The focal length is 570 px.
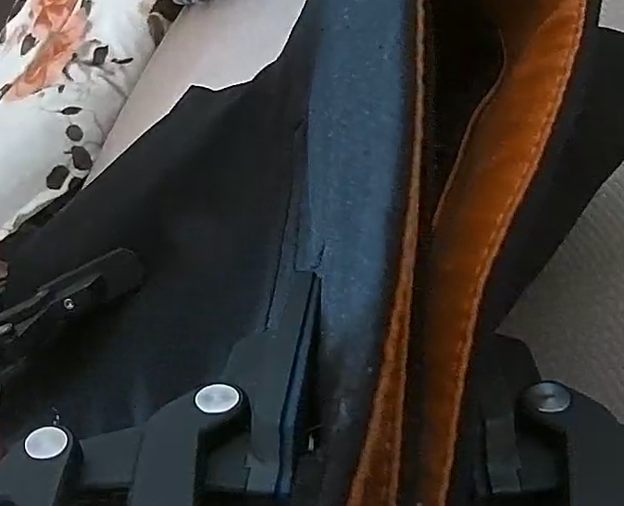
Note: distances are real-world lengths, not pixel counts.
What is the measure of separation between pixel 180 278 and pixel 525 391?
0.18 metres

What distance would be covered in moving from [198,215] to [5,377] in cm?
10.9

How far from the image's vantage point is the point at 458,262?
0.282ft

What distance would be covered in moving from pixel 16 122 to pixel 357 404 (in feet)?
2.39

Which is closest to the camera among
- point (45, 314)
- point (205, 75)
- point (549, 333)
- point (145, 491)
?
point (145, 491)

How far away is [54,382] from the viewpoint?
0.839ft

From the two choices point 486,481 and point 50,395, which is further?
point 50,395

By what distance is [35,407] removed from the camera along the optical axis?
25.7 centimetres

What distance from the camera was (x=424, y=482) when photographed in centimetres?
7.6

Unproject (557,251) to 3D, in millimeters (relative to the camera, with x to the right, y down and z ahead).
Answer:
(68, 1, 148)

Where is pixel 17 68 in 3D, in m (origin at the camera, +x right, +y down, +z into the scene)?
(-0.458, -0.256, 0.754)

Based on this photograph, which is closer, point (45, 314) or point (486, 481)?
point (486, 481)

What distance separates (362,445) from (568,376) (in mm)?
79

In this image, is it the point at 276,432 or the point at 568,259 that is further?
the point at 568,259

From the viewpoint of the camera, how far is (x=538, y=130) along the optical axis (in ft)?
0.27

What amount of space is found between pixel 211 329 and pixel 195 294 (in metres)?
0.02

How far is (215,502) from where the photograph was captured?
0.07 metres

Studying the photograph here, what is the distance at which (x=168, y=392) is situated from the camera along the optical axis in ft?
0.74

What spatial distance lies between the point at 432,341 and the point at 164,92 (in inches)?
21.78

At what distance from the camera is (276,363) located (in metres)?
0.09

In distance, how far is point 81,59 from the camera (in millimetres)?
714

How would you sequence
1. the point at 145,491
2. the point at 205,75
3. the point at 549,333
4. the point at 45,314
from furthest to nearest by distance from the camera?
1. the point at 205,75
2. the point at 45,314
3. the point at 549,333
4. the point at 145,491

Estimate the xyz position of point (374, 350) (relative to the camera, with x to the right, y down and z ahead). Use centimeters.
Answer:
(0.9, 1.4, 8.1)
